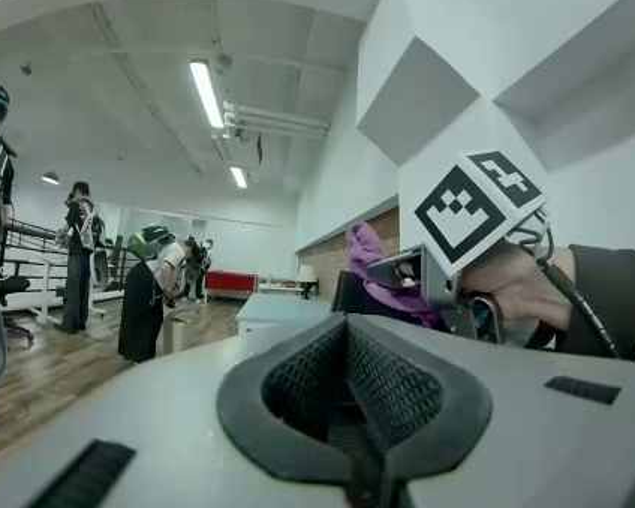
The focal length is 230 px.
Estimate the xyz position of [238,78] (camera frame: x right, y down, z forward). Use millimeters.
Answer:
(-1044, -2115, 2236)

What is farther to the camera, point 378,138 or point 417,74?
point 378,138

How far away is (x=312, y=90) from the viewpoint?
228.0 centimetres

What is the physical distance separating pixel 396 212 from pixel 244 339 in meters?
1.181

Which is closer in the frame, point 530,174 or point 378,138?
point 530,174

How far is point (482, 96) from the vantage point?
0.351 meters

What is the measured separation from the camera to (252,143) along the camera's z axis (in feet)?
10.480

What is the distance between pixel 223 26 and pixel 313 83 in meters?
1.174

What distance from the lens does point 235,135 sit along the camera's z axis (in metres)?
2.879

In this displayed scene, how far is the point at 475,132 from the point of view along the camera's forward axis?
39.3cm

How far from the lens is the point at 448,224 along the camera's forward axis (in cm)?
14.6

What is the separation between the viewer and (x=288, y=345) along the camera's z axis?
90mm

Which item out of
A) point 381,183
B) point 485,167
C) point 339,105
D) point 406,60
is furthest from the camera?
point 339,105

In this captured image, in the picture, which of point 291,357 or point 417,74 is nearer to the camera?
point 291,357

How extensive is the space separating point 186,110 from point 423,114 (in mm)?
3740

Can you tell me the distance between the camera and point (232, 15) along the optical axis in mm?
1383

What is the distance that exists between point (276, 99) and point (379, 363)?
3.292 metres

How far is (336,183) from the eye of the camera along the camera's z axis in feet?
6.417

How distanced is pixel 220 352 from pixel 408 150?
0.767 metres

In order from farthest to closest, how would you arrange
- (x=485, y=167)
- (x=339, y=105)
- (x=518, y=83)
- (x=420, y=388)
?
(x=339, y=105)
(x=518, y=83)
(x=485, y=167)
(x=420, y=388)

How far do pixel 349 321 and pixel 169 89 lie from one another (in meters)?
3.834

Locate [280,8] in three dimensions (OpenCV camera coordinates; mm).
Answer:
(-405, -2153, 1304)

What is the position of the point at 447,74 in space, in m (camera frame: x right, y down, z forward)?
(0.298, -0.409, 0.368)
